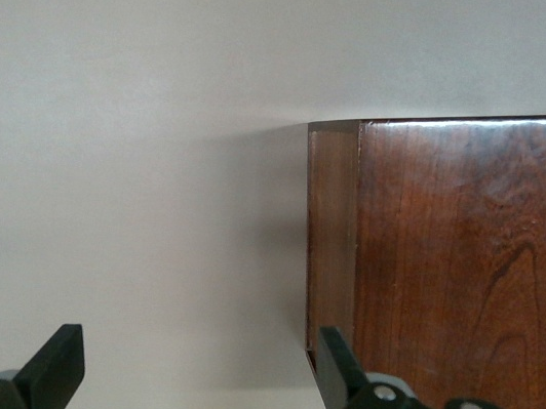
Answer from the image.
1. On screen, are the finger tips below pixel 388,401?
No.
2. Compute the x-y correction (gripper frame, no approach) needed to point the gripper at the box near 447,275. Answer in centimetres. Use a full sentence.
Aligning the claw with the box near 447,275 in gripper coordinates takes 21.6 cm right and 2.8 cm down.
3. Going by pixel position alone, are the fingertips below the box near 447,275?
Yes.
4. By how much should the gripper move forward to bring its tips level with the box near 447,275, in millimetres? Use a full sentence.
In the gripper's forward direction, the gap from the tips to the box near 447,275 measures 199 mm.
